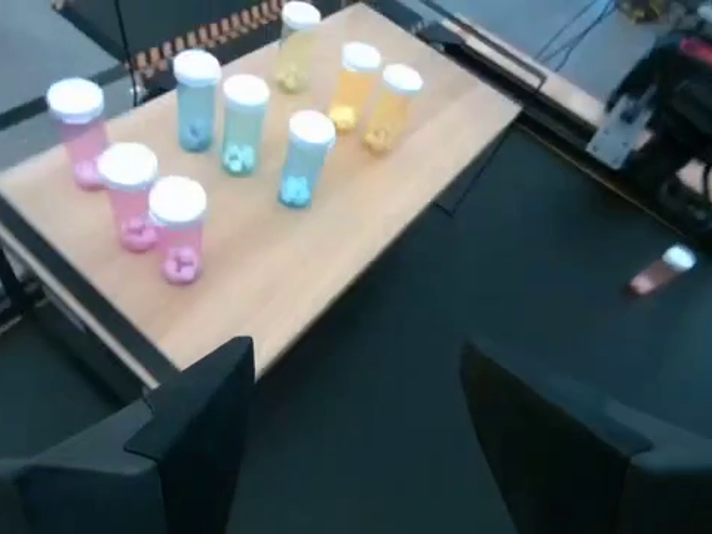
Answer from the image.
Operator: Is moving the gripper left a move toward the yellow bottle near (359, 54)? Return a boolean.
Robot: False
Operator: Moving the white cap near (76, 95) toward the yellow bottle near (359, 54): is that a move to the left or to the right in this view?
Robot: Right
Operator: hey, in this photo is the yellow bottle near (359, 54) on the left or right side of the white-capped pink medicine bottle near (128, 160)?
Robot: Right
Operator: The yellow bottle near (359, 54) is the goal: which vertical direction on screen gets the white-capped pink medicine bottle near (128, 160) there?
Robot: Up
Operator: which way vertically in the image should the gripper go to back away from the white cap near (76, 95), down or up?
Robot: Down
